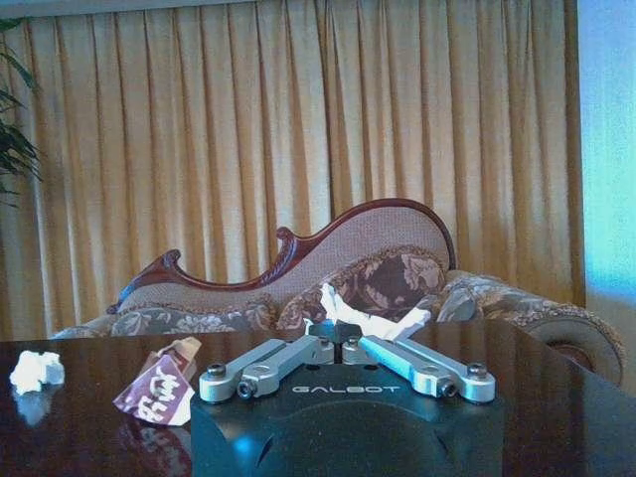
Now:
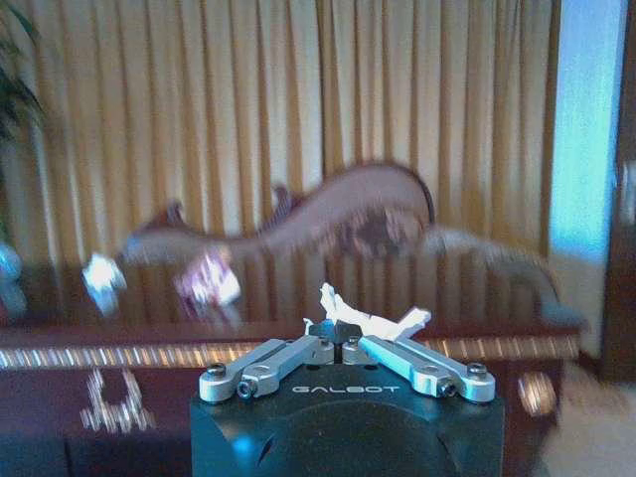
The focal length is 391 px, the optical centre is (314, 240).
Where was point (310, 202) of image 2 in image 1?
[317, 245]
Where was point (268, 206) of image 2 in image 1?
[274, 254]
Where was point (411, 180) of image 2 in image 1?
[427, 218]
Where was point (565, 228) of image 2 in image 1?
[605, 269]
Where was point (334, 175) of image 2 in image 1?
[342, 214]
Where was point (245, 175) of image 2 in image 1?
[249, 219]
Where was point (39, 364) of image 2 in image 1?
out of view
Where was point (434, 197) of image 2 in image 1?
[453, 237]
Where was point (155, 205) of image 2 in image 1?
[154, 256]
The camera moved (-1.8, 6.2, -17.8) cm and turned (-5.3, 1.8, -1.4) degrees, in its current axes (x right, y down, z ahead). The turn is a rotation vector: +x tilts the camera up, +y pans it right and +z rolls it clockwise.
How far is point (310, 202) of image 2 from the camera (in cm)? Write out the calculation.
Same point in image 1: (317, 245)
Lens distortion: small
With the camera's turn undone = (317, 245) rotated by (5.3, -1.8, 1.4) degrees = (305, 209)
Parallax in y = 209 - 202 = 7 px, too small to triangulate
Estimated depth ≈ 207.0 cm
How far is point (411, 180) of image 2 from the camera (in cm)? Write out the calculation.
Same point in image 1: (427, 218)
Lens distortion: small
With the camera's turn undone = (427, 218) rotated by (5.3, -1.8, 1.4) degrees = (416, 184)
Parallax in x = 416 - 411 = 5 px, too small to triangulate
Estimated depth ≈ 203.3 cm
